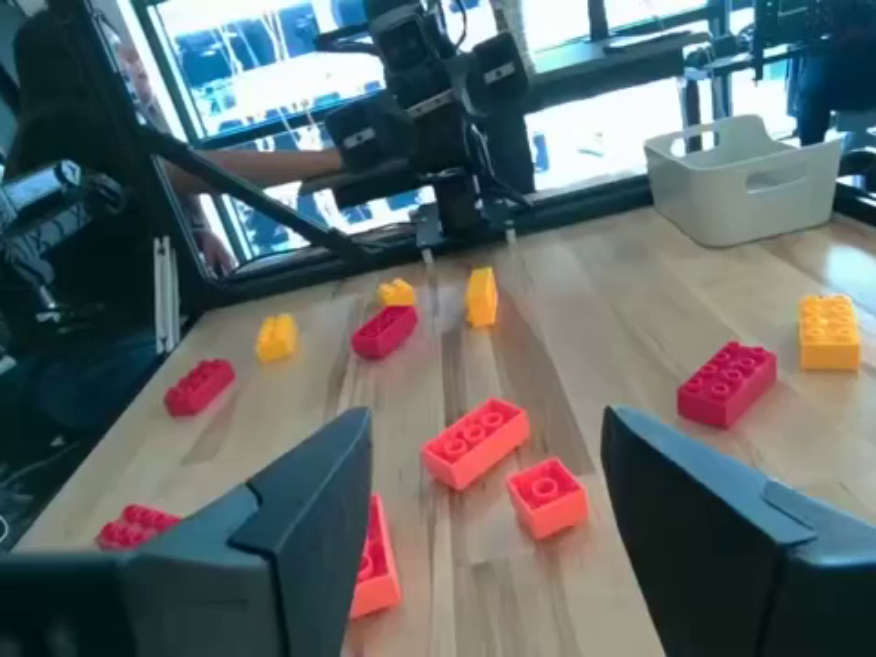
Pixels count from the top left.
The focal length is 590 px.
Query: From the viewpoint of someone looking back toward the camera, is the orange block at pixel (x=482, y=438) right of the red block at pixel (x=732, y=380)?
Result: yes
Query: Does a tool sliding straight from the orange block at pixel (x=482, y=438) to the red block at pixel (x=732, y=380) move toward the image's left edge?
Result: no
Query: Cropping in from just one edge, from which edge, bottom or top, would the yellow-orange block at pixel (x=831, y=338) survive longer than the orange block at pixel (x=482, y=438)?
Result: bottom
Query: Going from the bottom of the image toward the top, which do you get to later: the yellow-orange block at pixel (x=831, y=338) or the orange block at pixel (x=482, y=438)?
Result: the yellow-orange block
